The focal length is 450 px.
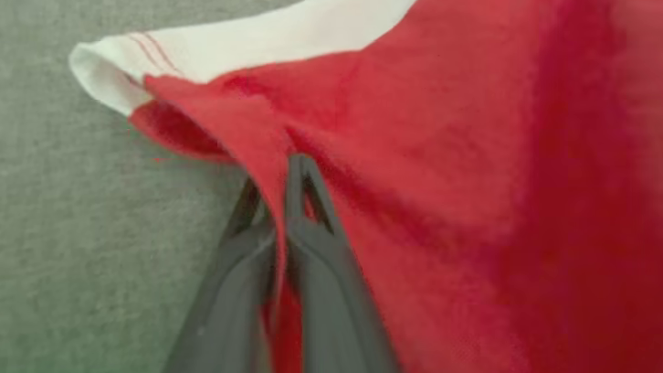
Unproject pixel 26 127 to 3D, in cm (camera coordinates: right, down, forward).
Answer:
(-6.9, -1.3, 9.2)

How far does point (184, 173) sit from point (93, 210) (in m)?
0.02

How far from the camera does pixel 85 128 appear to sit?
0.10 meters

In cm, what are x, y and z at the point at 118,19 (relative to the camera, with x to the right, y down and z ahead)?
(-5.8, -4.5, 11.1)

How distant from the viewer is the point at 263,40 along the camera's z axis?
0.12 m

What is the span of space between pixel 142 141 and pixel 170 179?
0.01 metres

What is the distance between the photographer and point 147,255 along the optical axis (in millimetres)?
90

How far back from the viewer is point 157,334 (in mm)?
85

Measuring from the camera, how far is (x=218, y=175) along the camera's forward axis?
10.1 centimetres

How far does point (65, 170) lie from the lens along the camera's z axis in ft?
0.30

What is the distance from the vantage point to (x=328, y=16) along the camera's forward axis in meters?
0.13

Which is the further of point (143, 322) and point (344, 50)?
point (344, 50)

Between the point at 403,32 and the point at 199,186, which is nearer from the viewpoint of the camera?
the point at 199,186

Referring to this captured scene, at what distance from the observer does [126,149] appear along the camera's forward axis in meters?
0.10

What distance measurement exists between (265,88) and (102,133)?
0.134 ft

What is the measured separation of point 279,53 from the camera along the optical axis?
120 millimetres

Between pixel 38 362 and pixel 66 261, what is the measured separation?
18mm

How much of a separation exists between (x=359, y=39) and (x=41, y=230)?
0.10 meters

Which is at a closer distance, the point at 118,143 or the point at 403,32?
the point at 118,143

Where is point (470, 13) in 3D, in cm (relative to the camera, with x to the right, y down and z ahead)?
(4.1, -5.1, 13.0)

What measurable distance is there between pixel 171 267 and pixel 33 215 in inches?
1.20
